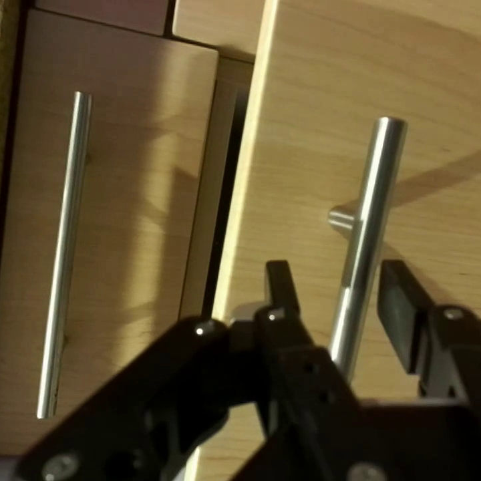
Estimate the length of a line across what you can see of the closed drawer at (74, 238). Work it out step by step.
Actual size ≈ 12.1 cm
Edge pixels: (4, 230), (187, 251)
Apparent size = √((187 - 4)² + (251 - 230)²) = 184 px
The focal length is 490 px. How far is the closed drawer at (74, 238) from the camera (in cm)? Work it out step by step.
Depth = focal length · actual size / apparent size = 490 · 12.1 / 184 = 32.2 cm
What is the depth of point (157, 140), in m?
0.33
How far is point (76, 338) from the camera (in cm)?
34.3
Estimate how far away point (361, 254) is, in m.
0.18
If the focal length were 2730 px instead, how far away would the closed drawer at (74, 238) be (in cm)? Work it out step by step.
Depth = focal length · actual size / apparent size = 2730 · 12.1 / 184 = 179.5 cm
